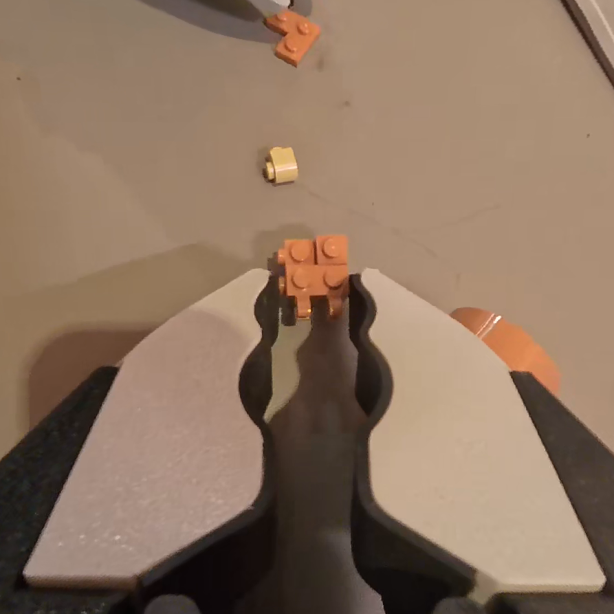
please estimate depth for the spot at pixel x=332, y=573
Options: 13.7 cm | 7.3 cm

13.7 cm

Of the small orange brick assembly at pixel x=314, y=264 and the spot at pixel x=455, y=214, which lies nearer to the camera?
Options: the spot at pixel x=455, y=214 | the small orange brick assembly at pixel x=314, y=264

the small orange brick assembly at pixel x=314, y=264

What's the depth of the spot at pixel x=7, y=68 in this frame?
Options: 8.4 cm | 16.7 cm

16.7 cm

